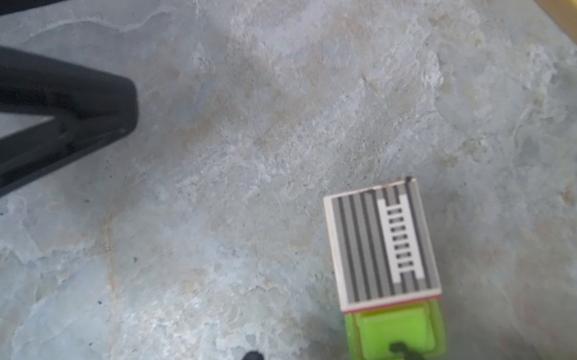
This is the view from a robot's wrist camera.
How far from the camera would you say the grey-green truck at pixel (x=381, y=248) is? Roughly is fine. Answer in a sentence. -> The grey-green truck at pixel (x=381, y=248) sits 4 in from the camera.
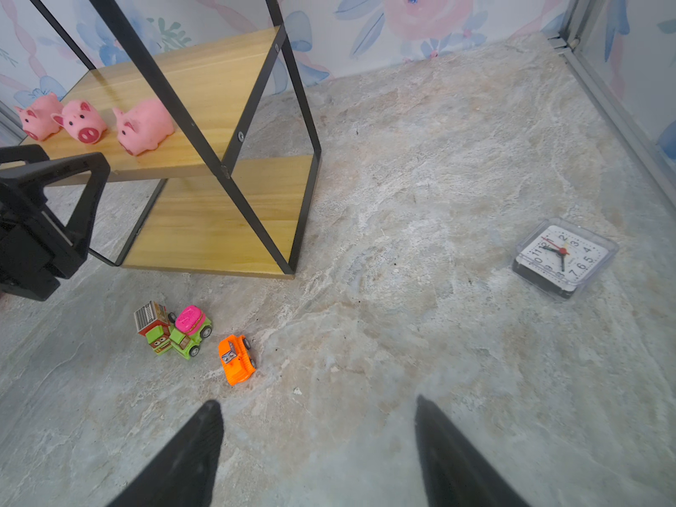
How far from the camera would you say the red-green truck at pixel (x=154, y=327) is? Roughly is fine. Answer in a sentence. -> The red-green truck at pixel (x=154, y=327) sits 13 in from the camera.
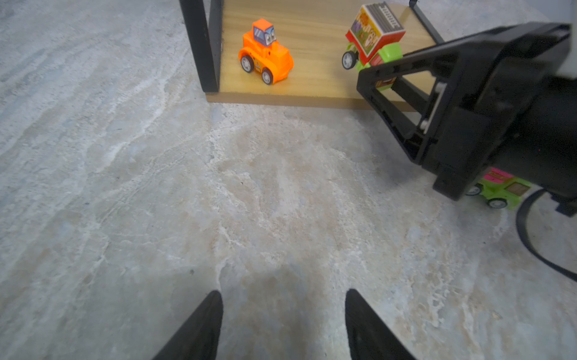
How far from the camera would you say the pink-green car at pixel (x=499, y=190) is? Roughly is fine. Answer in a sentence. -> The pink-green car at pixel (x=499, y=190) sits 6 in from the camera.
